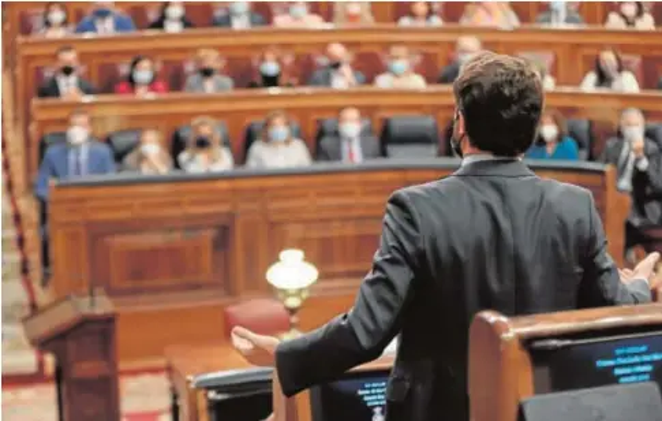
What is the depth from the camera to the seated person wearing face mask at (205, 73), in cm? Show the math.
Edges: (184, 84), (234, 84)
Physical size parallel to the image plane ≈ 27.5 cm
Size in pixels = 234 − 184 = 50 px
Focal length ≈ 2040 px
Depth = focal length × physical size / size in pixels = 2040 × 27.5 / 50 = 1122.0 cm
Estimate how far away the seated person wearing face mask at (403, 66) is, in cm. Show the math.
Edges: (373, 82), (426, 82)
Physical size parallel to the image plane ≈ 30.0 cm
Size in pixels = 426 − 373 = 53 px
Depth = focal length × physical size / size in pixels = 2040 × 30.0 / 53 = 1154.7 cm
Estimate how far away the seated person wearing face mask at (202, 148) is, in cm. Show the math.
Edges: (177, 157), (232, 157)
Physical size parallel to the image plane ≈ 27.5 cm
Size in pixels = 232 − 177 = 55 px
Depth = focal length × physical size / size in pixels = 2040 × 27.5 / 55 = 1020.0 cm
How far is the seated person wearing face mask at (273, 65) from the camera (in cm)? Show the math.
Edges: (251, 71), (296, 71)
Physical size parallel to the image plane ≈ 25.5 cm
Size in pixels = 296 − 251 = 45 px
Depth = focal length × physical size / size in pixels = 2040 × 25.5 / 45 = 1156.0 cm
